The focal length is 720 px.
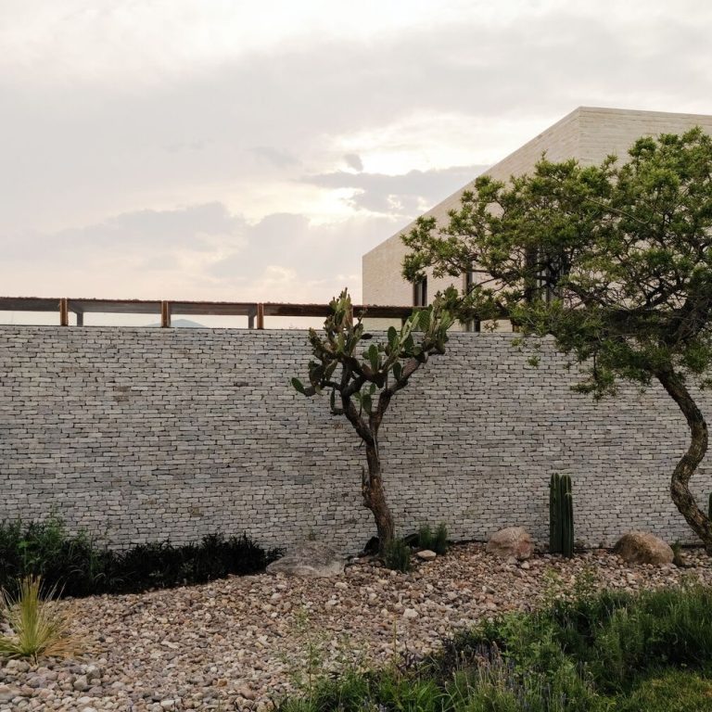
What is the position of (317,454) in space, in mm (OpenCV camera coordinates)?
(-600, 1541, 11289)

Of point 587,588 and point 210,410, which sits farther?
point 210,410

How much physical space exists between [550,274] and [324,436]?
4.79 metres

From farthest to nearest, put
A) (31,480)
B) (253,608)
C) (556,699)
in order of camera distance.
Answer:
(31,480) > (253,608) > (556,699)

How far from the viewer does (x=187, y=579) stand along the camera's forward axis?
9867 mm

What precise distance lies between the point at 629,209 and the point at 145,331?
7.06m

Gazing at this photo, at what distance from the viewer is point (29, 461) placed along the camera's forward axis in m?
10.6

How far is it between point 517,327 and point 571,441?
211cm

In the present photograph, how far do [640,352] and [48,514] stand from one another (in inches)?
338

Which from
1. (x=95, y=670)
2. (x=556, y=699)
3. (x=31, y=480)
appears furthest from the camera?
(x=31, y=480)

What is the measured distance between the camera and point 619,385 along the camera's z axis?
12164mm

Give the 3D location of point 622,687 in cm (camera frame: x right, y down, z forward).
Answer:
(218, 271, 592)

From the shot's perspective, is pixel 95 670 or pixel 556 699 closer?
pixel 556 699

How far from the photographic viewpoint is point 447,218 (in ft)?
63.7

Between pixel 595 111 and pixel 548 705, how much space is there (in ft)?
38.0

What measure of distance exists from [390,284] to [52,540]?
640 inches

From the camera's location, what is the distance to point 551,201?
36.5ft

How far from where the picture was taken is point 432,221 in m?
12.7

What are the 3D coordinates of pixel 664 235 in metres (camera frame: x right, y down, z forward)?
(3.93, -1.54, 9.22)

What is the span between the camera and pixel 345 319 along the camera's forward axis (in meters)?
10.2

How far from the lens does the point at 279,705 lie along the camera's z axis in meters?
5.92

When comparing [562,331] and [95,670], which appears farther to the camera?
[562,331]

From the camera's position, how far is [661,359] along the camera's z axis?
891cm
